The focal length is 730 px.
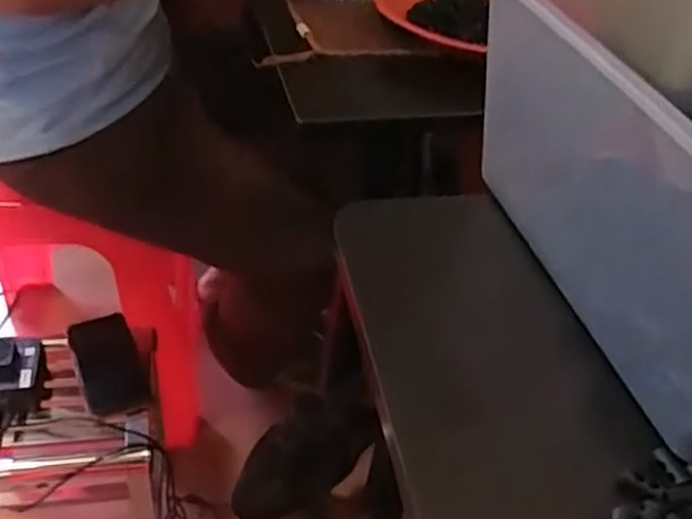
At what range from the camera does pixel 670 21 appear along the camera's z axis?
571 millimetres

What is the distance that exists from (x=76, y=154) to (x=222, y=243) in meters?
0.217

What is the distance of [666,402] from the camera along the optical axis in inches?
13.29

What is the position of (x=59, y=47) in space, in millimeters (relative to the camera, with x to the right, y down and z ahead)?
(-315, -233, 794)

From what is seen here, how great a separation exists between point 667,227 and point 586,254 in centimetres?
7.4

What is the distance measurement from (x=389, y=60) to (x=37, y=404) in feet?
1.853

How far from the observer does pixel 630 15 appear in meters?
0.570

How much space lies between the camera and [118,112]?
2.810ft

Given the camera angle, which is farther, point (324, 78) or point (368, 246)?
point (324, 78)

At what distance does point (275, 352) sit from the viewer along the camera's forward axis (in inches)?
42.63

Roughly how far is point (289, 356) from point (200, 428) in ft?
0.791

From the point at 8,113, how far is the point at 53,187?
0.095 meters

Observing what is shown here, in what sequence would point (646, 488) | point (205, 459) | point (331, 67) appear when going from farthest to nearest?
point (205, 459), point (331, 67), point (646, 488)

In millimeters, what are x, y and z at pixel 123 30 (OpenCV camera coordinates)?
(-269, -276, 872)

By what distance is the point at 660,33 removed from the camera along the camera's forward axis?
58.0 cm

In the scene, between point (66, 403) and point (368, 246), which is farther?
point (66, 403)

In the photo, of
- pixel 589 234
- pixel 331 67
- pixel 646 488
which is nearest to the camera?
pixel 646 488

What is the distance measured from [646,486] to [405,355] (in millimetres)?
158

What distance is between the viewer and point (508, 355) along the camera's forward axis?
42.3 centimetres

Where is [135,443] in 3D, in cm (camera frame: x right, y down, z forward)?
(-23.6, 20.7, 81.2)

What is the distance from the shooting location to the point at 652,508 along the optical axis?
308 mm

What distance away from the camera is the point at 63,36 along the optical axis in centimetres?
80.2

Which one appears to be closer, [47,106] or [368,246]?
[368,246]
